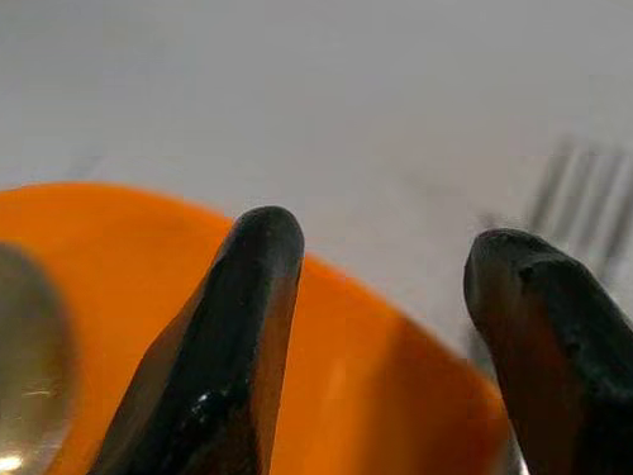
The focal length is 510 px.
**Please compute the straight-line distance between the point at [217, 352] and the fork near [586, 205].
1) 82 millimetres
2) 151 millimetres**
2) 151 millimetres

**How far is the point at [488, 326] from the point at [263, 293]?
1) 45 millimetres
2) 66 millimetres**
1) 45 millimetres

**Could you estimate how far the point at [134, 385] is from the camera?
1) 65 millimetres
2) 134 millimetres
3) 32 millimetres
4) 276 millimetres**
1) 65 millimetres

**From where this photo was taken, how far away is the point at [47, 466]?
1) 119 millimetres
2) 25 millimetres
3) 55 millimetres
4) 259 millimetres**
1) 119 millimetres

**Of the fork near [586, 205] and the point at [488, 326], which sits deeper in the scene?
1) the fork near [586, 205]
2) the point at [488, 326]**
1) the fork near [586, 205]

